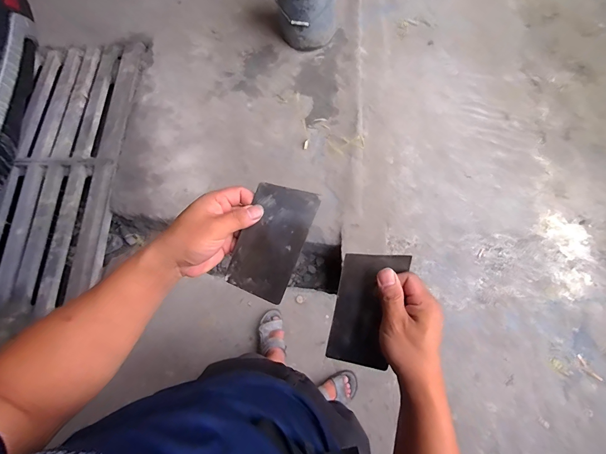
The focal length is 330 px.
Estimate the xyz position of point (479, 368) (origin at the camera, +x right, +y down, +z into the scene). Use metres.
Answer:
(0.728, 0.583, 1.350)

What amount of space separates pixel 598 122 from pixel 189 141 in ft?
7.223

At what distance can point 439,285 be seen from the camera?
138.5 centimetres

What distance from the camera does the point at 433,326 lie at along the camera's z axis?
323 mm

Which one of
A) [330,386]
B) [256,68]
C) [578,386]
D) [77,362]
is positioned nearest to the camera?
[77,362]

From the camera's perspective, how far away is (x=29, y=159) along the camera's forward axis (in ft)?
5.805

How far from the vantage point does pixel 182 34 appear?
76.78 inches

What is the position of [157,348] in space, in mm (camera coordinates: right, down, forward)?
(-662, 553, 1485)

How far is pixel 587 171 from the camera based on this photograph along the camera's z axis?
1.687 meters

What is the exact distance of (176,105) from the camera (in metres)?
1.776

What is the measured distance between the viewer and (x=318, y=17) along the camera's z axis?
1591 mm

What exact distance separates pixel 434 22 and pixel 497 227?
118.1 centimetres

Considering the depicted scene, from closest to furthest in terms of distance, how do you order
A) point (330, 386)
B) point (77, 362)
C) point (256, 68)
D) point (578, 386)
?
point (77, 362) → point (330, 386) → point (578, 386) → point (256, 68)

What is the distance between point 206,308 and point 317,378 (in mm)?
569

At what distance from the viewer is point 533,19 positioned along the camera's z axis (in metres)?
1.968

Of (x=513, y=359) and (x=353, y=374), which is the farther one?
(x=513, y=359)

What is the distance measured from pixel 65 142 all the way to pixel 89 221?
0.505 meters

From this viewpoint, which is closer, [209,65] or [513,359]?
[513,359]

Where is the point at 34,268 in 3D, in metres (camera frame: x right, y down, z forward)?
(-1.344, 0.208, 1.638)

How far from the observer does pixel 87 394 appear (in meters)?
0.335

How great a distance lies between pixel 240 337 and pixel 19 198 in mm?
1424

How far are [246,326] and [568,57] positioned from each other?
91.50 inches

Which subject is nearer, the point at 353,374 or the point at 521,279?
the point at 353,374
